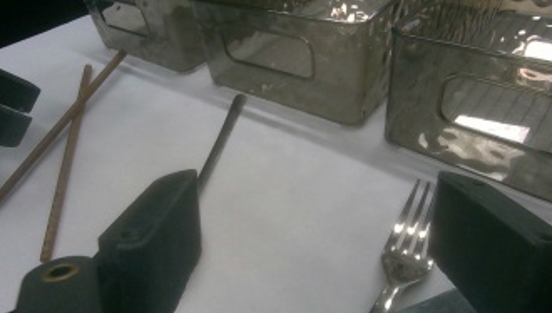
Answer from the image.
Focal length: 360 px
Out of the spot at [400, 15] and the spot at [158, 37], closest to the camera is the spot at [400, 15].
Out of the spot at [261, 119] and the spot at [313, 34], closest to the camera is the spot at [313, 34].
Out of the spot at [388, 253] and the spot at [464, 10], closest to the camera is the spot at [388, 253].
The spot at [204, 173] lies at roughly 24.6 centimeters from the camera.
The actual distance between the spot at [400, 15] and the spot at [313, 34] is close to 6.4 centimeters.
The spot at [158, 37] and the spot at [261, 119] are 14.2 centimeters apart.
